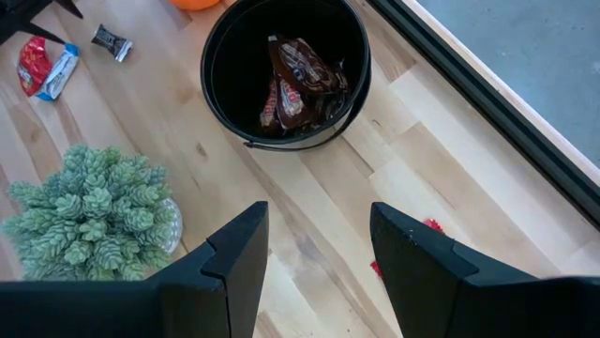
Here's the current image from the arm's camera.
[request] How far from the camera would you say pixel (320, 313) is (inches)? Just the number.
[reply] 12.7
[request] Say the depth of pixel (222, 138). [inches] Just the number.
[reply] 14.9
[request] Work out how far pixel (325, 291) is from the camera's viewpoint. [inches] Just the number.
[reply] 12.8
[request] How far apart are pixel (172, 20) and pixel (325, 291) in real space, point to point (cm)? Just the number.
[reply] 40.9
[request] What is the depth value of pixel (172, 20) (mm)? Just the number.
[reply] 425
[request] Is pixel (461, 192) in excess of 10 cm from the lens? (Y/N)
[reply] Y
